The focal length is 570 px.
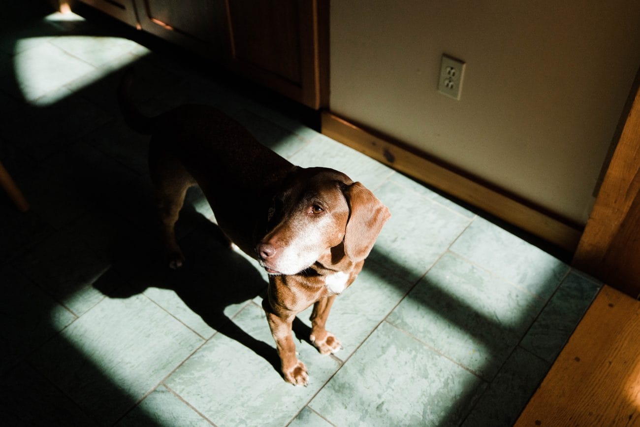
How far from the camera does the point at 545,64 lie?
212cm

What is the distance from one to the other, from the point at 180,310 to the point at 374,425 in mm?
902

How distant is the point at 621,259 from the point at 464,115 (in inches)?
34.2

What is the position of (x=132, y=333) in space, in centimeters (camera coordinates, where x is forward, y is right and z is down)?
(225, -74, 47)

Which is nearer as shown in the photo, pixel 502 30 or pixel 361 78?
pixel 502 30

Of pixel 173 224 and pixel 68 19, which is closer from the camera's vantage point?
pixel 173 224

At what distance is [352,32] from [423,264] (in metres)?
1.12

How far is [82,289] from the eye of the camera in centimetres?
239

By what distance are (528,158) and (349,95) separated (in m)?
0.96

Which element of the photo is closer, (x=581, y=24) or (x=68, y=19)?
(x=581, y=24)

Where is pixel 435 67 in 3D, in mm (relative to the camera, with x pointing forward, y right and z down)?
(2447, 498, -628)

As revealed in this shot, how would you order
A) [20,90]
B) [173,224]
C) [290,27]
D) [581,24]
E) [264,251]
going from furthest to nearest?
[20,90] → [290,27] → [173,224] → [581,24] → [264,251]

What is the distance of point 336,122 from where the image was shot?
3.00m

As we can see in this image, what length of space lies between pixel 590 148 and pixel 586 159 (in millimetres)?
52

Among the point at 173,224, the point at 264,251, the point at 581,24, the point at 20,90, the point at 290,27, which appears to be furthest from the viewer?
the point at 20,90

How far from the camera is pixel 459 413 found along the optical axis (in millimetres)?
2014

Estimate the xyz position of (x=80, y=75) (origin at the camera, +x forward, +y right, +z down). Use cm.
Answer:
(349, -147, -84)

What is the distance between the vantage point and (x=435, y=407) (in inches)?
79.9

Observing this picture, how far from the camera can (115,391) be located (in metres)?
2.07

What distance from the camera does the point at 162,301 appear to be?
236 centimetres

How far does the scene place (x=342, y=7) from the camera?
2.61m

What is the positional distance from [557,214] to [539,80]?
625 mm

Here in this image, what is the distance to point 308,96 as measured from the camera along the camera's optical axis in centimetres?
304
